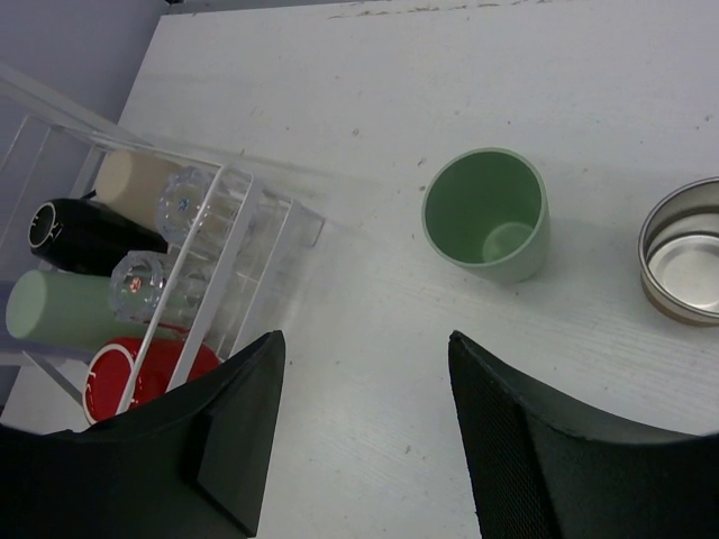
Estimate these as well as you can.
[request] In a left-right flipped copy of this image, is the brown cup at (685, 253) to the left or right of the gripper?
[reply] Left
[request] From the camera's view, can you rule out the brown cup at (685, 253) being to the left of the green cup at (487, 213)?
[reply] Yes
[request] Would pushing the green cup at (487, 213) toward the gripper mean moving it leftward in the camera's view?
[reply] Yes
